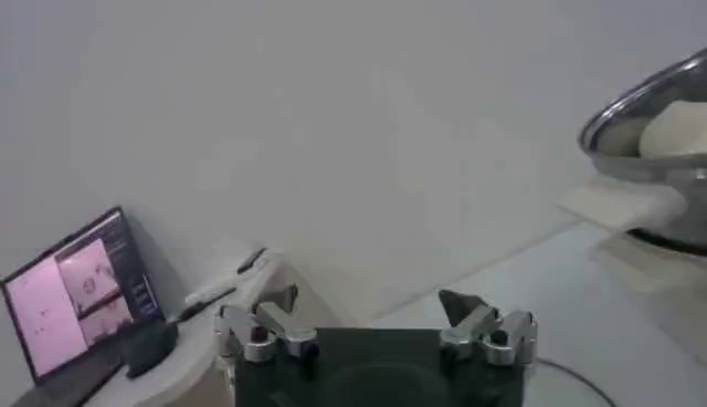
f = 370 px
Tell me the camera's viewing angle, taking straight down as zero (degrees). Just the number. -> 79
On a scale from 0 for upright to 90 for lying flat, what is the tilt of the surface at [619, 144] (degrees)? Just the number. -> 6
